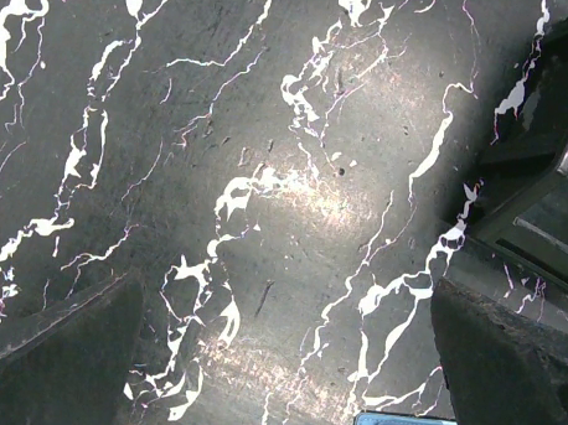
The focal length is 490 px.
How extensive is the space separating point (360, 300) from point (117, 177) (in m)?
0.16

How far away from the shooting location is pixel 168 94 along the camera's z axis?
281 mm

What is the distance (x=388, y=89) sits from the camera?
11.96 inches

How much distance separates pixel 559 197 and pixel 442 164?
88 mm

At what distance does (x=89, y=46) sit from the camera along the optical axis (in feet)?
0.90

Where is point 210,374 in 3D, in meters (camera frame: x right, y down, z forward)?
(-0.043, 0.096, 0.285)

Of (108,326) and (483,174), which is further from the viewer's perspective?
(483,174)

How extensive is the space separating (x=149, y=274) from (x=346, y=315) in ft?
0.40

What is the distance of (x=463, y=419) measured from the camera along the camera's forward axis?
0.12 meters

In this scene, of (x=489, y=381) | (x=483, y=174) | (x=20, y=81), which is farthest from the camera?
(x=483, y=174)

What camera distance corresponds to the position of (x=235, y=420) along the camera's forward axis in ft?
0.94

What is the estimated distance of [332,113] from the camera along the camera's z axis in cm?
29.8

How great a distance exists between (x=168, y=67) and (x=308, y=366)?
0.641 feet

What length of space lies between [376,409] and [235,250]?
0.444 feet

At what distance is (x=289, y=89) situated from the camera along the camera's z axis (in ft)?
0.96

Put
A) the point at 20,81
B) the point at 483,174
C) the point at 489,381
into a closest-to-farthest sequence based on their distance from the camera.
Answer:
the point at 489,381
the point at 20,81
the point at 483,174

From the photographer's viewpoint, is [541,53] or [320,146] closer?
[320,146]

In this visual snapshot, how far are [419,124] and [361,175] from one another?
0.05m

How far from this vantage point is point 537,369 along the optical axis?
8.3cm

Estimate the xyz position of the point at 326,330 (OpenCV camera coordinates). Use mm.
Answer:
(26, 73, 297)

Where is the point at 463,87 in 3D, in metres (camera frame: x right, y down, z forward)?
(0.116, -0.081, 0.313)

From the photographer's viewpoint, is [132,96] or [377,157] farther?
[377,157]

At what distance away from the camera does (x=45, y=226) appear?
270 millimetres
